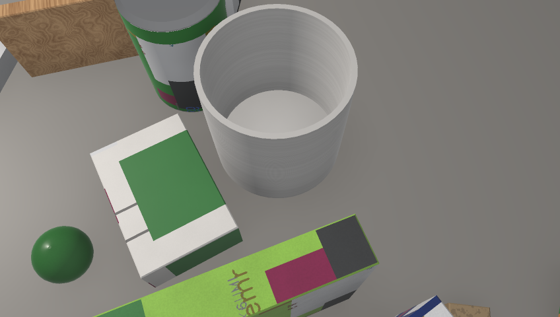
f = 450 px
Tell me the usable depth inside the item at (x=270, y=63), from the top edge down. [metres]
0.097
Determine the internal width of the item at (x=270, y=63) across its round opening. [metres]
0.095
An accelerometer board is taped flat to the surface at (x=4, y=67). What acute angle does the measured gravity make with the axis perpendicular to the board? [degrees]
90
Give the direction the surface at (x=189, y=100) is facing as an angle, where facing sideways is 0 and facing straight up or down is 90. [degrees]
0
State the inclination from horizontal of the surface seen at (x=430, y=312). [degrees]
0
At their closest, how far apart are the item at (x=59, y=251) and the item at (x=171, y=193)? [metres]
0.025
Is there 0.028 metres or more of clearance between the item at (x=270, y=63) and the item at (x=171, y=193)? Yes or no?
no
